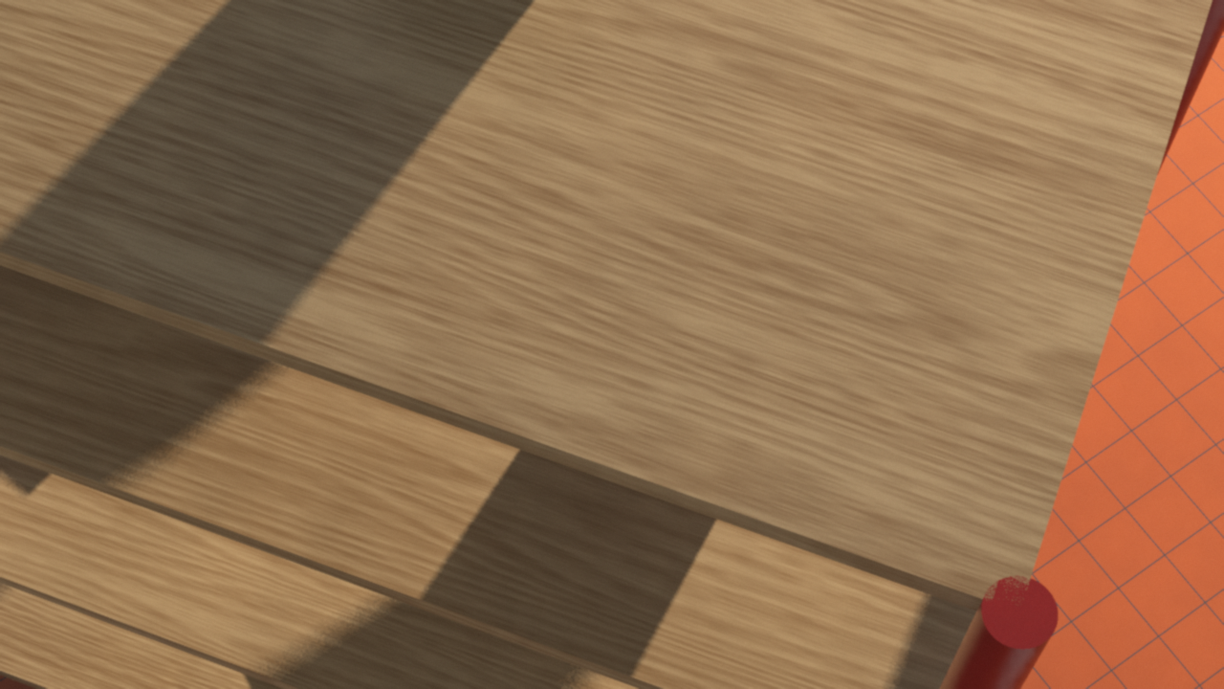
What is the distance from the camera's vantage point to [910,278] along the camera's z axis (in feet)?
2.330

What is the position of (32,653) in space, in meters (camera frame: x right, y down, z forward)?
(-0.299, 0.159, 1.232)

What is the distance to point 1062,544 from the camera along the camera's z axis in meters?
1.280

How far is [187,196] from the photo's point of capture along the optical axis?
0.717m

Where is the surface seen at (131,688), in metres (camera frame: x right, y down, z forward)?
(-0.247, 0.177, 1.225)

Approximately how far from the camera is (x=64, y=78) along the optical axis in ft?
2.408

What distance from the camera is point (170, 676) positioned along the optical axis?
122.8 cm

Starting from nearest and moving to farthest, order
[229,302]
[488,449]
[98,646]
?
[229,302] < [488,449] < [98,646]

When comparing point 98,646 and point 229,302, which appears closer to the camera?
point 229,302

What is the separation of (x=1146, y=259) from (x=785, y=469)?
72.3cm

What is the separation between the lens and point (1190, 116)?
54.97 inches

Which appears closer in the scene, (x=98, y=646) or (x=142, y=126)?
(x=142, y=126)

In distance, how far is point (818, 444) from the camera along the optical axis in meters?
0.687

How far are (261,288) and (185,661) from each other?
569mm

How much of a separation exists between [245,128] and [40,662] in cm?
58.2

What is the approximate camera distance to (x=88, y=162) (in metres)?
0.722

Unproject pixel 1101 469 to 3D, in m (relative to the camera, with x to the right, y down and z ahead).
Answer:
(0.267, 0.068, 1.299)

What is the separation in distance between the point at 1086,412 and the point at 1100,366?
3.0 centimetres

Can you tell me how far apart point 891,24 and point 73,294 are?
34.4 centimetres

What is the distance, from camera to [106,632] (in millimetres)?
1238

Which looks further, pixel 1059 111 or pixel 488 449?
pixel 488 449

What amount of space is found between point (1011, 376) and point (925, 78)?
0.339 feet

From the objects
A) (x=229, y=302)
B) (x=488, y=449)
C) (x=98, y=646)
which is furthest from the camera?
(x=98, y=646)
